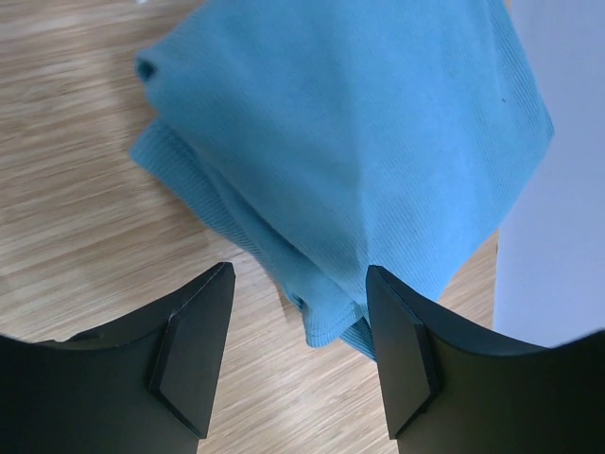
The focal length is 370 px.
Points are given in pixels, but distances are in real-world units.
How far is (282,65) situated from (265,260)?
0.08m

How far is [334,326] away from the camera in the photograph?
0.18m

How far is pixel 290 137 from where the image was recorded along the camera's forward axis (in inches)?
4.64

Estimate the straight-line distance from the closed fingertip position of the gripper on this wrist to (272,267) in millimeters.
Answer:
12

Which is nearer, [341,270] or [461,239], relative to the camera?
[341,270]

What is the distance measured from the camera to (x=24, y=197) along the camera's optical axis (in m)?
0.12

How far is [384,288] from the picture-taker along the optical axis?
0.386 ft

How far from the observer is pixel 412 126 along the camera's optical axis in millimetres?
136

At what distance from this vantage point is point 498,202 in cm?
19.1

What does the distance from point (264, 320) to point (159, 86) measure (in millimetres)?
125

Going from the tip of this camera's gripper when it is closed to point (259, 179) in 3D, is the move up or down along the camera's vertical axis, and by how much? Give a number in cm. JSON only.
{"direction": "up", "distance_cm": 3.4}

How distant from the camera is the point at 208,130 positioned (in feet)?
0.36

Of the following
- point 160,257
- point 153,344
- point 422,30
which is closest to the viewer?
point 153,344

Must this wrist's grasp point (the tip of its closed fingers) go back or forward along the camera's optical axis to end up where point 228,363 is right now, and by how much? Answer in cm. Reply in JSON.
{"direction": "forward", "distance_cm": 3.9}

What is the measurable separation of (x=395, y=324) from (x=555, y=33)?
0.21 meters

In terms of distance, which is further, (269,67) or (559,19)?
(559,19)

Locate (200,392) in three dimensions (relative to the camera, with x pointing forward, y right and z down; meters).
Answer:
(0.106, -0.030, 0.048)

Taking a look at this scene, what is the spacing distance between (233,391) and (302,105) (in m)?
0.15

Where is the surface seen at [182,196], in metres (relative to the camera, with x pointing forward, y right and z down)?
(0.138, -0.045, -0.011)

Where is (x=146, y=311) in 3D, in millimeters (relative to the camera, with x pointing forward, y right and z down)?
(93, -40, 22)

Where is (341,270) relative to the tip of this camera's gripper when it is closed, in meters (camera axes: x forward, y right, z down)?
(0.008, 0.019, 0.000)

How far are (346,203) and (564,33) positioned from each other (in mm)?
180

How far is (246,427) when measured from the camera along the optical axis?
209 millimetres

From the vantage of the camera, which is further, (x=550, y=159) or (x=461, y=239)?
(x=550, y=159)

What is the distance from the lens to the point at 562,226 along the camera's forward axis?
0.836ft

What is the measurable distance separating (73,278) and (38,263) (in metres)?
0.01

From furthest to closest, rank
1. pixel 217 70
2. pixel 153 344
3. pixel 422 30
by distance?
1. pixel 422 30
2. pixel 217 70
3. pixel 153 344
